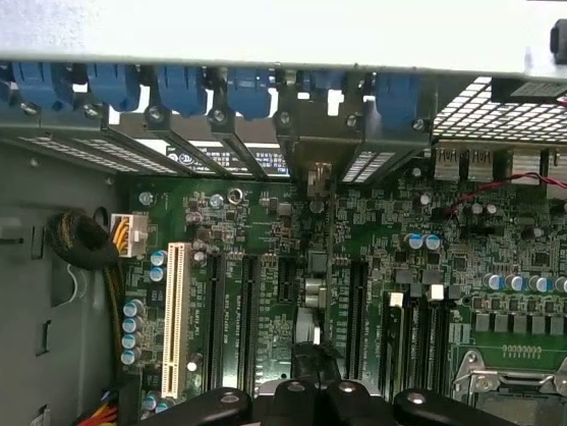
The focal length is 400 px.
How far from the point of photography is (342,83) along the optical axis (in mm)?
120

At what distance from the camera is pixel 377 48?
0.270 ft

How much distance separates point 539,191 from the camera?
8.01 inches

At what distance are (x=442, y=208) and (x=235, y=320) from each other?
0.440ft

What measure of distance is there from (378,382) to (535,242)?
12.1 centimetres

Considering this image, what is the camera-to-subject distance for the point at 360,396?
10.3 centimetres

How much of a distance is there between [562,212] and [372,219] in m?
0.108

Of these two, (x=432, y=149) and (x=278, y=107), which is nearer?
(x=278, y=107)

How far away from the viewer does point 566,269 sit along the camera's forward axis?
22.0 cm

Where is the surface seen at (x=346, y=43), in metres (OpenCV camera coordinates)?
(0.013, -0.035, 0.083)

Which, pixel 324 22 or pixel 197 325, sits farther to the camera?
pixel 197 325

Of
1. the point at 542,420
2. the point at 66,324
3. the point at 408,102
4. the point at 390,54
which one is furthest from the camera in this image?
the point at 542,420

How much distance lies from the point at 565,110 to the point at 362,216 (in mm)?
112

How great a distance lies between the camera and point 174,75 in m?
0.112

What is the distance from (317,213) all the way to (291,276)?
1.54 inches

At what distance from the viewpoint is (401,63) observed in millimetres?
82

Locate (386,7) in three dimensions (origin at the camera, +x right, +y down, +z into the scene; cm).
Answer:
(2.1, -4.2, 8.3)

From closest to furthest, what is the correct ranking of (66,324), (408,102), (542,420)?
(408,102)
(66,324)
(542,420)

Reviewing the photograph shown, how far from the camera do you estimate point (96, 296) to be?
22.0cm

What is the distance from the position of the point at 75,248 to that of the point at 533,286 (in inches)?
9.28

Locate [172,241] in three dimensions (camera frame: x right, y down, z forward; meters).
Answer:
(-0.065, 0.017, 0.235)

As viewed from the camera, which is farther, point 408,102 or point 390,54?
point 408,102

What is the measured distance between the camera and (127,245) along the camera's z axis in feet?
0.701
